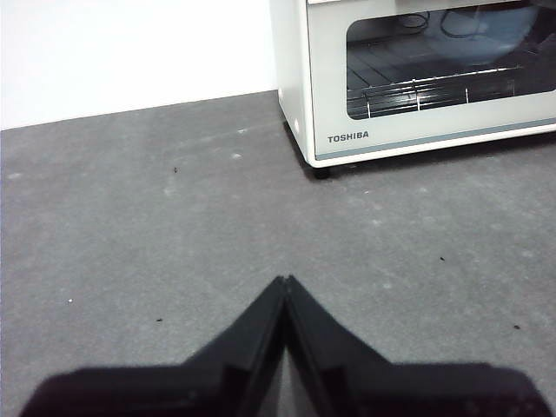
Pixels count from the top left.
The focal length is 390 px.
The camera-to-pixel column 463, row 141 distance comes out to 41.3 cm.
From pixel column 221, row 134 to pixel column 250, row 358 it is 51.2 cm.
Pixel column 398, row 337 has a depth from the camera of 25.3 cm.
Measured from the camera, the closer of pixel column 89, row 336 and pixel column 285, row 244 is pixel column 89, row 336.
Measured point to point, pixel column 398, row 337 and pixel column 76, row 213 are 34.3 cm apart.
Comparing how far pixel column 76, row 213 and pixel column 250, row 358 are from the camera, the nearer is pixel column 250, row 358.
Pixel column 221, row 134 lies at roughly 56.6 cm from the camera.
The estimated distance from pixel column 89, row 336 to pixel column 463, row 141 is 38.5 cm.
